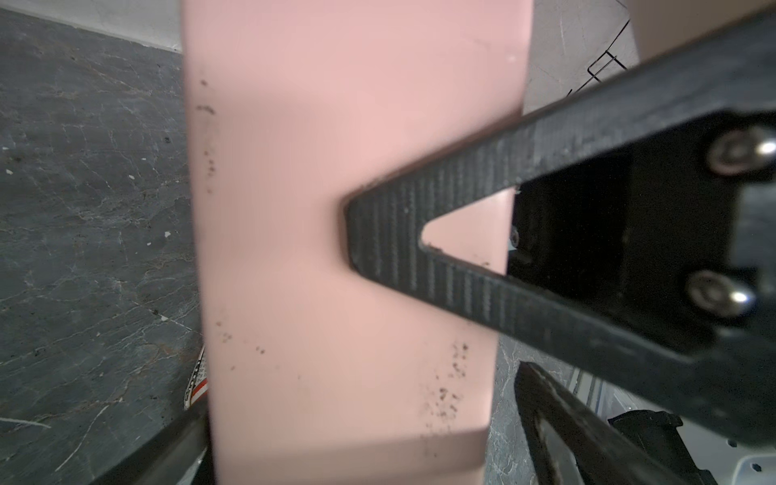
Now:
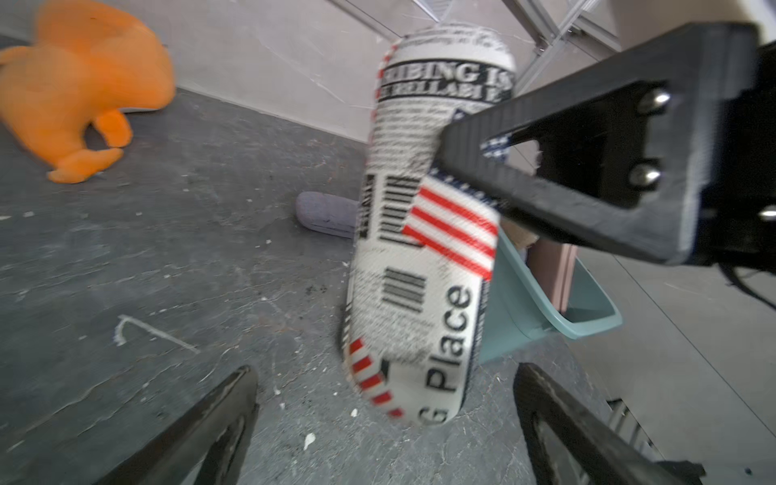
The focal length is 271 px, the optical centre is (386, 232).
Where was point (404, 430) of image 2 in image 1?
hidden
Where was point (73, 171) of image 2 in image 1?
out of view
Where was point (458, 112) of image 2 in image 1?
moved
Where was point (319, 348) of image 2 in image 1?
hidden
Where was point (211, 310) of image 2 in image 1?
[71, 355]
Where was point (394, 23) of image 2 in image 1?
out of view
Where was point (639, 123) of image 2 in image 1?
moved
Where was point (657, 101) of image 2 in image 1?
moved
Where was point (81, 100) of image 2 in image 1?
out of view
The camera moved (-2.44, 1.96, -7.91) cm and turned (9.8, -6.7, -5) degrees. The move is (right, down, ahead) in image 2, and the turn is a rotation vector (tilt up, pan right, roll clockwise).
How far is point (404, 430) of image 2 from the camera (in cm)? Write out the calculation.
In image 1: hidden, so can't triangulate
Depth by eye ≈ 30.7 cm
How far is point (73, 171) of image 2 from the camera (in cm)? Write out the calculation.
In image 1: out of view, so can't triangulate
Depth by eye ≈ 26.9 cm
